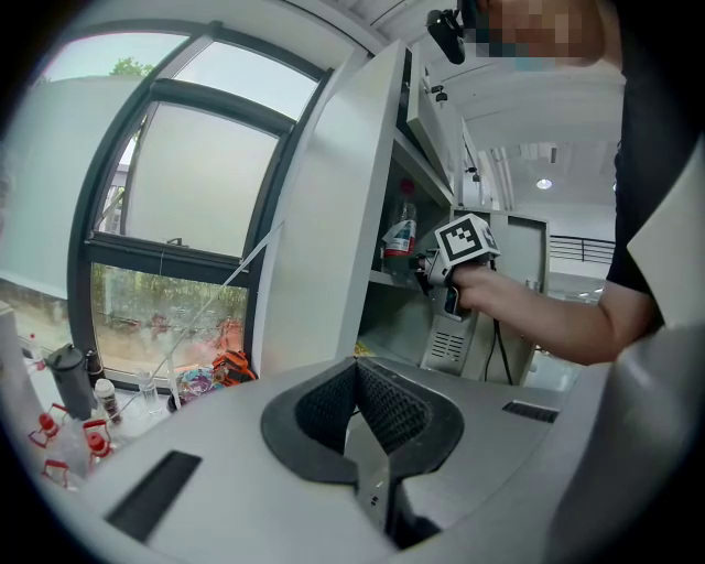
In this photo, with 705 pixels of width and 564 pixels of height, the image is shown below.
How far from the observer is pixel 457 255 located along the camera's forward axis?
8.72 inches

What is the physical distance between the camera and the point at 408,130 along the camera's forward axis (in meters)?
0.234

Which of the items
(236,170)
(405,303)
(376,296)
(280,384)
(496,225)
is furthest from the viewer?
(236,170)

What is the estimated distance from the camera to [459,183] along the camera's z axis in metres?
0.397

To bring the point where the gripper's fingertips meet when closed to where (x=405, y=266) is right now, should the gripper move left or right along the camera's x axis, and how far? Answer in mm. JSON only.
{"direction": "right", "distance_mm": 90}

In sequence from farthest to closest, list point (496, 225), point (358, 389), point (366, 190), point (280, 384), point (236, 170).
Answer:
point (236, 170), point (496, 225), point (366, 190), point (358, 389), point (280, 384)

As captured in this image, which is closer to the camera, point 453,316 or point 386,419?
point 386,419

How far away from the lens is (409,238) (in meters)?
0.345

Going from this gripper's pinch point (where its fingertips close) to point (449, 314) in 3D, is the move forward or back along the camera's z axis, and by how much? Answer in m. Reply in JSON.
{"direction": "forward", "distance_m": 0.141}

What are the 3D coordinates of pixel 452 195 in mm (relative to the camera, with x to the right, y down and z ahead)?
(257, -219, 368)

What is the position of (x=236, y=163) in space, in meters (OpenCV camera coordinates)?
(-0.601, -0.602, 0.651)

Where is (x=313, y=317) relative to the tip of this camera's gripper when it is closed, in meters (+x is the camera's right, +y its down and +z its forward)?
(-0.070, 0.007, 0.146)

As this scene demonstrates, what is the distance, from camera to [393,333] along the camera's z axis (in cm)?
47.8

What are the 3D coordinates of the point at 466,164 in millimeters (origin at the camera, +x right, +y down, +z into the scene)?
(367, -373, 412)

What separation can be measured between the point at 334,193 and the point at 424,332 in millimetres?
389

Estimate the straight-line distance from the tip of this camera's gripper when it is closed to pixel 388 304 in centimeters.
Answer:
41.3

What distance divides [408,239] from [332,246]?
18.6 cm

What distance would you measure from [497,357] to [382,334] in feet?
1.058

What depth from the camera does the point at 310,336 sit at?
0.257 metres

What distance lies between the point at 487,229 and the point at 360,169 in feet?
0.726

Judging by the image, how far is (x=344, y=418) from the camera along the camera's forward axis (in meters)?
0.088

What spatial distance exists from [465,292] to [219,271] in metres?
0.894

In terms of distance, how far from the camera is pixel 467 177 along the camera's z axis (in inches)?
16.30

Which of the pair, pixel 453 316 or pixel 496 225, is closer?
pixel 453 316

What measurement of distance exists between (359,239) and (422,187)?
0.998 ft

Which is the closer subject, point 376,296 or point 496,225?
point 496,225

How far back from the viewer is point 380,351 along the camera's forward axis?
1.521ft
